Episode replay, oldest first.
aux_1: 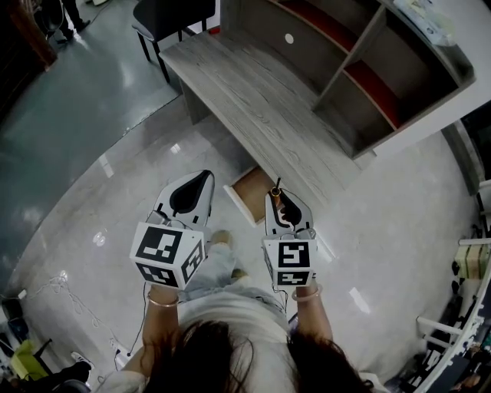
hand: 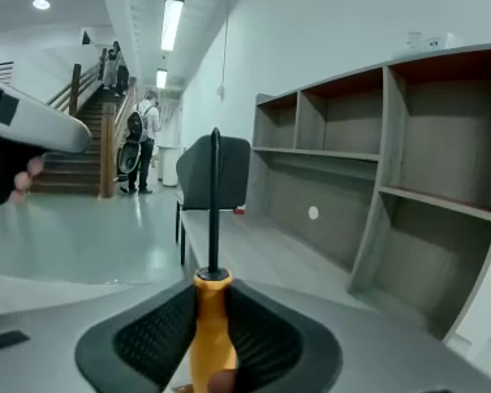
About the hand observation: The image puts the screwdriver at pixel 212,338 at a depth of 0.10 m.
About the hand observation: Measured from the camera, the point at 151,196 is 2.57 m away.
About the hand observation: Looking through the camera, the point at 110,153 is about 2.15 m away.
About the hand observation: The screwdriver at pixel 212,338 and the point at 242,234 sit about 0.65 m from each other.
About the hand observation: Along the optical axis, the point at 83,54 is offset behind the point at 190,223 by 2.20 m.
